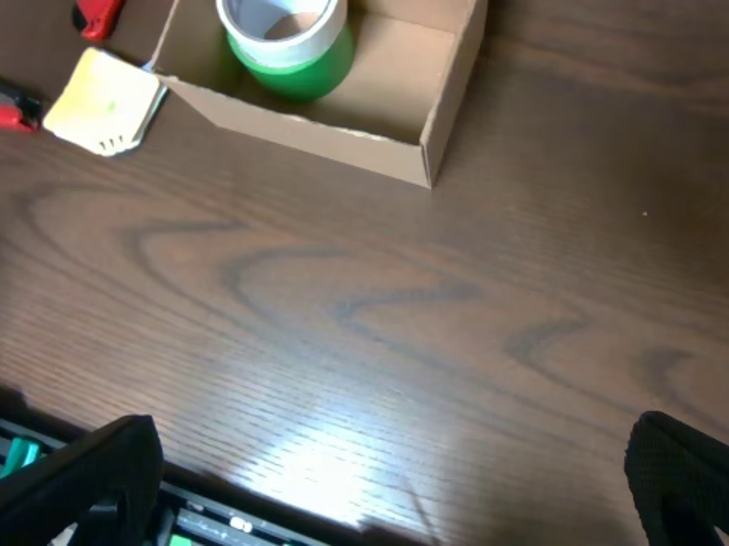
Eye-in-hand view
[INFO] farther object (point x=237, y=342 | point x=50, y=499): point x=237, y=342
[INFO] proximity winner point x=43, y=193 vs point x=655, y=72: point x=655, y=72
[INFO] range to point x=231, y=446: 15.5 in
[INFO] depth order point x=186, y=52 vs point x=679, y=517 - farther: point x=186, y=52
